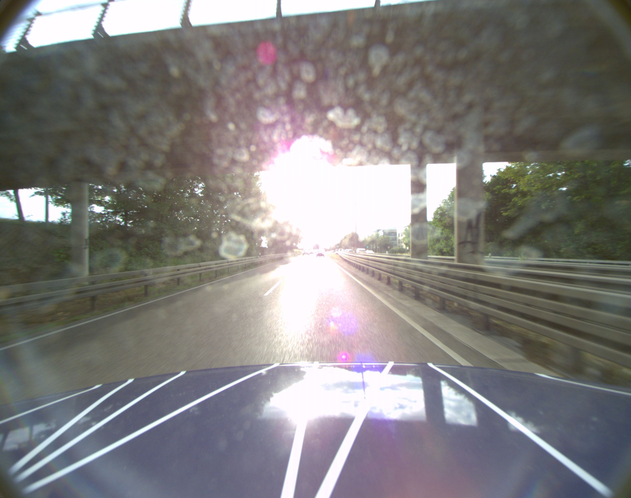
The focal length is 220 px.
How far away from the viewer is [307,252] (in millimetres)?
59694

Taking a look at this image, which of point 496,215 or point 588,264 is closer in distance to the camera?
point 588,264

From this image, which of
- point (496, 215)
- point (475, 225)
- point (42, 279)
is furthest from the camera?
point (496, 215)

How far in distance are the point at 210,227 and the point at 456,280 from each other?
82.6ft

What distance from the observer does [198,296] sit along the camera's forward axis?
27.7 feet

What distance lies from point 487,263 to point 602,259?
18301mm

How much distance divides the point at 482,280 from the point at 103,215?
23.7 m

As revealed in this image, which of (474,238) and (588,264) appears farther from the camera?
(588,264)

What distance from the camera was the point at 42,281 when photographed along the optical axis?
8544mm

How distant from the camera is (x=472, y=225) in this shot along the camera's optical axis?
5.13m

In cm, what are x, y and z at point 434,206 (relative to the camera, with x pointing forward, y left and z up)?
(3391, -1798, 695)

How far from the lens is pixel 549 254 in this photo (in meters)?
19.1

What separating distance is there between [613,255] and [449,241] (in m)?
21.5

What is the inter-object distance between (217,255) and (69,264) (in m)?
13.0

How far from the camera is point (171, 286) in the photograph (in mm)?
13142

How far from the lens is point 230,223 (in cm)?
2698

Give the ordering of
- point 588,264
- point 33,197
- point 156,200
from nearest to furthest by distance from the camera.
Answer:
1. point 33,197
2. point 588,264
3. point 156,200

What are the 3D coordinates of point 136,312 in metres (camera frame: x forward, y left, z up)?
(6.36, 5.19, -1.75)

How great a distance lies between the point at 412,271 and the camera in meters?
6.04

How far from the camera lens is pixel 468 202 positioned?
5.15 metres

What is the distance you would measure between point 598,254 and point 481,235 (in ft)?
61.1

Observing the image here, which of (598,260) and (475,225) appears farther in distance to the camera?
(598,260)

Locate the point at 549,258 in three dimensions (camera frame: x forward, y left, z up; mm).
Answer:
(19273, -20222, -644)
